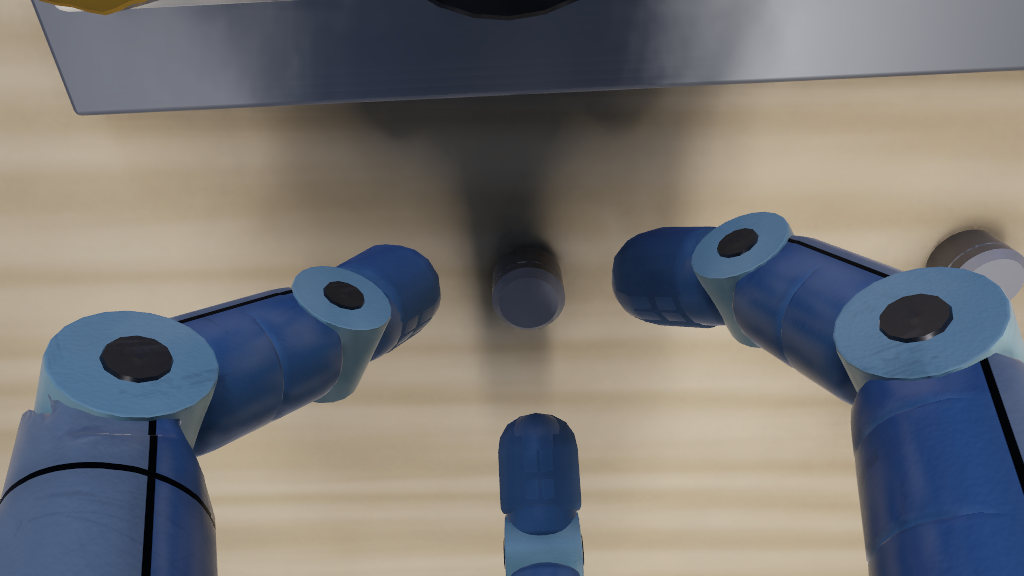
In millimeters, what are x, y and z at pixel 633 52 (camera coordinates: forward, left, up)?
(145, -27, 53)

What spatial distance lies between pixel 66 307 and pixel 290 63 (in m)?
0.11

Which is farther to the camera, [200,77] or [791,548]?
[791,548]

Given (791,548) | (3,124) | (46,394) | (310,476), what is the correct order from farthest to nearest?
(791,548) > (310,476) > (3,124) > (46,394)

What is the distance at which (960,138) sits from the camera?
0.545 feet

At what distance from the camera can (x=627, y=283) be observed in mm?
119

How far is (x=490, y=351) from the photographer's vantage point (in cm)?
20.0

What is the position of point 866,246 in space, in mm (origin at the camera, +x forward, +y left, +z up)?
(182, -100, 12)

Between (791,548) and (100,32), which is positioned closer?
(100,32)

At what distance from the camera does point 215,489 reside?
230 millimetres

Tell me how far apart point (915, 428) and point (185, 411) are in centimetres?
7.6

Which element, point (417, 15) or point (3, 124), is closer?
point (417, 15)

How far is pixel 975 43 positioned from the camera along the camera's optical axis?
14.5cm

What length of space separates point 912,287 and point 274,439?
0.20 m

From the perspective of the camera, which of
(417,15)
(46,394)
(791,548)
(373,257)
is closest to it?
(46,394)

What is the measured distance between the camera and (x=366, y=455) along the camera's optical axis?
22.2cm

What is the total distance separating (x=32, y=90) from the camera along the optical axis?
0.16 meters

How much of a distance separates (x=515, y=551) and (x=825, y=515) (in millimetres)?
157

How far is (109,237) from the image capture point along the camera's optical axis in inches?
7.06

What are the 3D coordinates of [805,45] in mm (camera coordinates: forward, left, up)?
(145, -66, 54)

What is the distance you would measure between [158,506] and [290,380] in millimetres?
29

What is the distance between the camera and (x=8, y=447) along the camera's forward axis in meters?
0.22

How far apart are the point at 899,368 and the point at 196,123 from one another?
0.529ft
